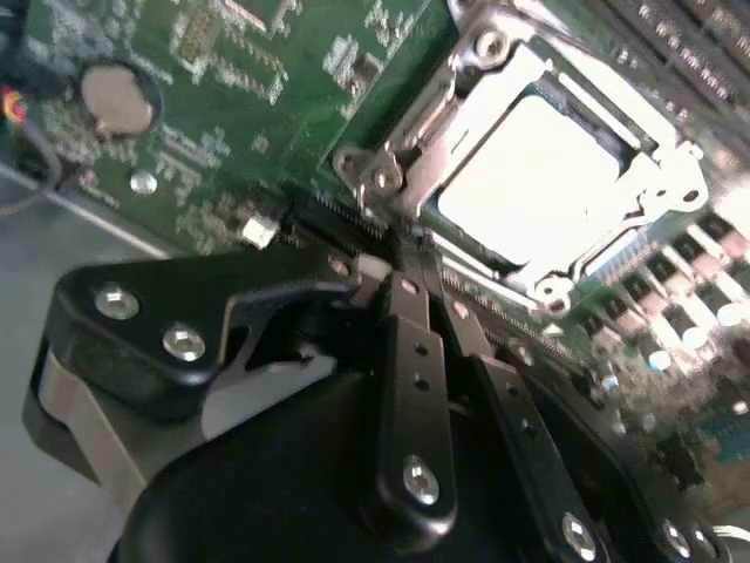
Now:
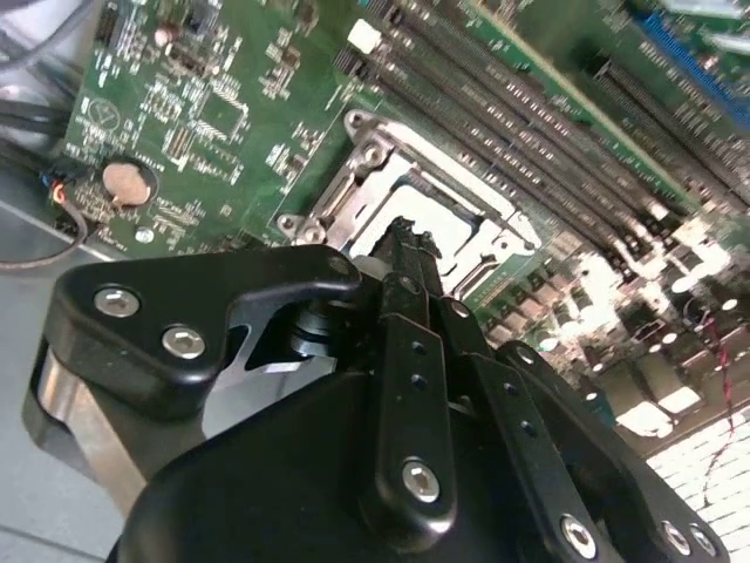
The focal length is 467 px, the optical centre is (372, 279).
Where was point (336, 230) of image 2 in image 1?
[421, 171]
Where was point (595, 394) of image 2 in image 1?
[747, 405]
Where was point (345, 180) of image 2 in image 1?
[442, 90]
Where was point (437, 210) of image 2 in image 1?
[574, 138]
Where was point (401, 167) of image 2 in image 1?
[529, 67]
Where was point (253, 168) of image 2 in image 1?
[303, 77]
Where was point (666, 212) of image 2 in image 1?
out of view
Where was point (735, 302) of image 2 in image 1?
out of view
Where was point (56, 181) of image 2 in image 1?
[9, 87]
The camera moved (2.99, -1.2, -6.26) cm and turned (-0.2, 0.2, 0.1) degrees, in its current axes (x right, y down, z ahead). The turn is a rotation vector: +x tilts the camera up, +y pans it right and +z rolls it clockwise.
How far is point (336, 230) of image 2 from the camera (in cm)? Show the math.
Match in image 1: (421, 171)
Lens distortion: small
Without the rotation = (421, 171) rotated by (0.2, -0.2, -0.1) degrees = (419, 169)
Disparity in x = 419 - 336 = 83 px
Pixels from centre = 419 - 372 = 47 px
Depth = (focal length · move right - pixels from centre · move ahead) / disparity = (467 · 2.99 - 47 · (-6.26)) / 83 = (1396.33 - (-294.22)) / 83 = 1690.55 / 83 = 20.4 cm
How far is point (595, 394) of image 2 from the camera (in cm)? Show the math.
Match in image 1: (747, 405)
Lens distortion: small
Without the rotation = (747, 405) rotated by (0.2, -0.2, -0.1) degrees = (744, 402)
Disparity in x = 744 - 595 = 149 px
Pixels from centre = 744 - 372 = 372 px
Depth = (focal length · move right - pixels from centre · move ahead) / disparity = (467 · 2.99 - 372 · (-6.26)) / 149 = (1396.33 - (-2328.72)) / 149 = 3725.05 / 149 = 25.0 cm
